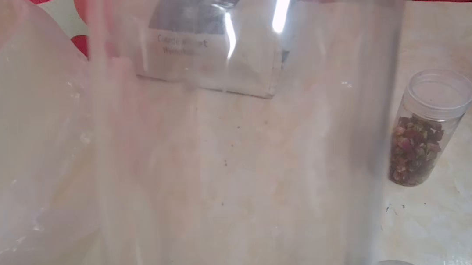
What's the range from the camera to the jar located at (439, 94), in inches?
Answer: 10.8
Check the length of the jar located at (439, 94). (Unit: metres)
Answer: 0.126
